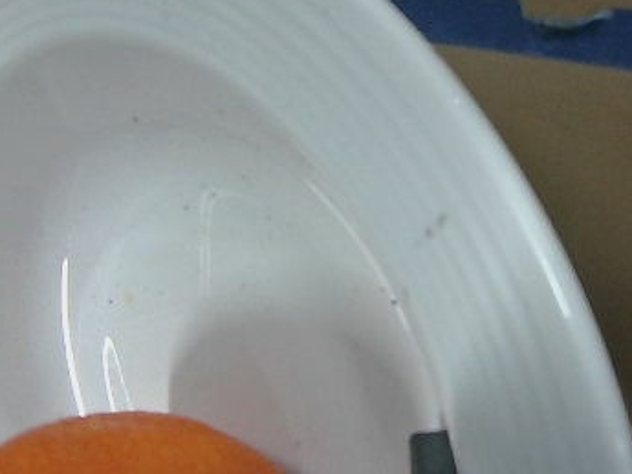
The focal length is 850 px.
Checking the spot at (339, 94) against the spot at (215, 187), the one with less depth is the spot at (339, 94).
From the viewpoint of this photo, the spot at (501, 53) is 15.8 cm away.
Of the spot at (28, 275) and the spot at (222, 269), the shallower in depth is the spot at (222, 269).
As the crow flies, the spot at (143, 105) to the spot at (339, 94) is 5.9 cm.
